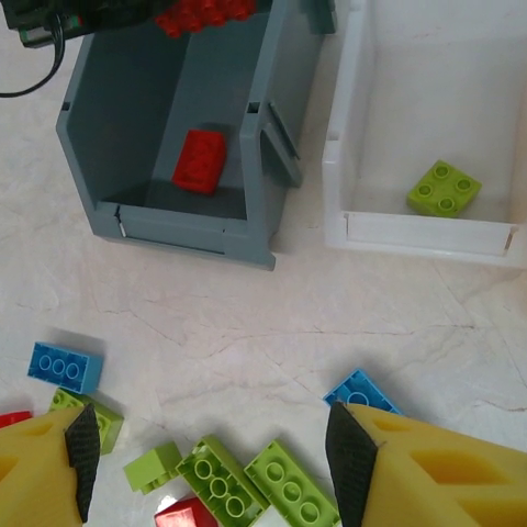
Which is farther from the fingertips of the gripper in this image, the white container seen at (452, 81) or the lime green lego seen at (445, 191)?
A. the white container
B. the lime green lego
A. the white container
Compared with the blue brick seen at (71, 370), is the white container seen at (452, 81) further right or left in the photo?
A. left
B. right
B. right
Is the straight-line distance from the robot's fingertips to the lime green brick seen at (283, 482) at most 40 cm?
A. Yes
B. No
A. Yes
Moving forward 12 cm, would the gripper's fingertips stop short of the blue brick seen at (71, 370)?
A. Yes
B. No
A. Yes
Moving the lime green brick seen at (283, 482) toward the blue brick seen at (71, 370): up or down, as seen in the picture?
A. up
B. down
A. up
